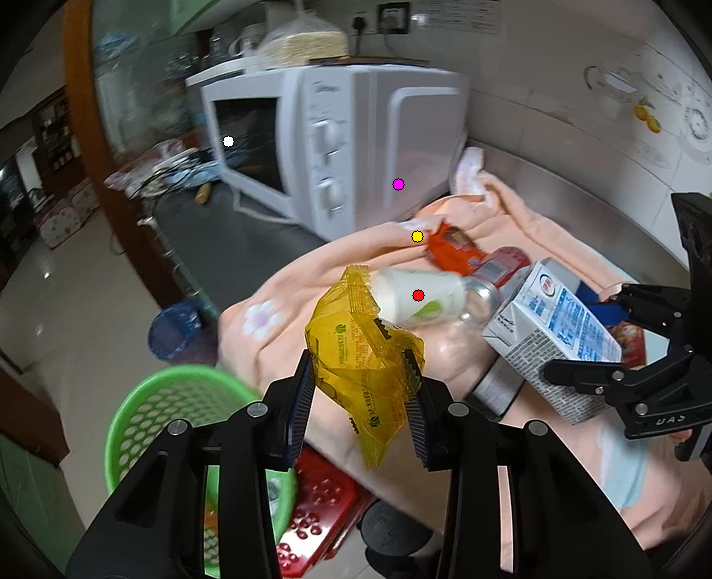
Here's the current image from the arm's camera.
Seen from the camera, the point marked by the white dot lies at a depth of 438 mm.
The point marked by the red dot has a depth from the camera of 258 mm.
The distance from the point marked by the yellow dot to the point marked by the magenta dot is 76 mm.
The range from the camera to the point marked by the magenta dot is 346 mm.
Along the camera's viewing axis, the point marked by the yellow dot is 368 mm out.
